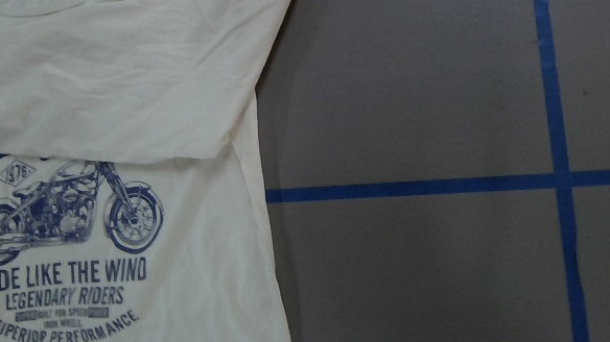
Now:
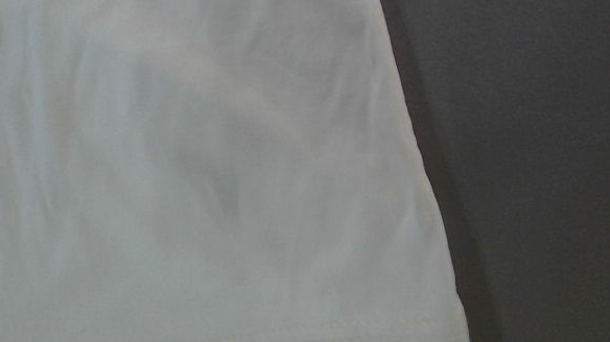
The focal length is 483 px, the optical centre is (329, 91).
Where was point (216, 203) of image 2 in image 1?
out of view
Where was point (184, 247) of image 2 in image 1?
out of view
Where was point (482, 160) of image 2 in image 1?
out of view
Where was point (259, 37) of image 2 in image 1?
out of view
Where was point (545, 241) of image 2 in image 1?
out of view
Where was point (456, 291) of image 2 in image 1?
out of view
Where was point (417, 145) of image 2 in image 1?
out of view
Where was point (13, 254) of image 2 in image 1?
out of view
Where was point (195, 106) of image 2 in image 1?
out of view
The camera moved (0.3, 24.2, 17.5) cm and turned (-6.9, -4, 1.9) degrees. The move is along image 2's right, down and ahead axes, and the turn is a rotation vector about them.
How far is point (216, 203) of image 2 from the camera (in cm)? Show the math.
Same point in image 1: out of view, so can't triangulate
Depth ≈ 19.7 cm
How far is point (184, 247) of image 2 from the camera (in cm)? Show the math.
Same point in image 1: out of view, so can't triangulate
Depth ≈ 20.2 cm
